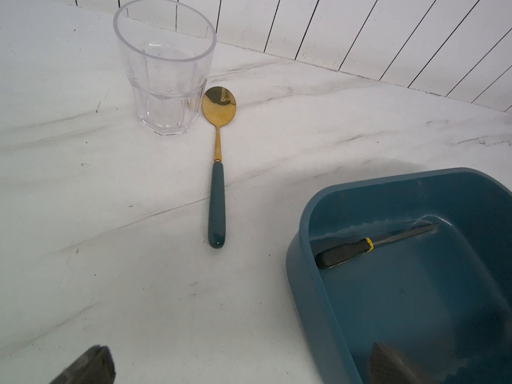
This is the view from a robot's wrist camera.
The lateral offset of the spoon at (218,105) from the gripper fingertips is 0.015 m to the left.
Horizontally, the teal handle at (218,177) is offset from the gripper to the left.
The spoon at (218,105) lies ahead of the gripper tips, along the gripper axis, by 0.252 m.
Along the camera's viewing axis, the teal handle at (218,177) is 0.266 m out.
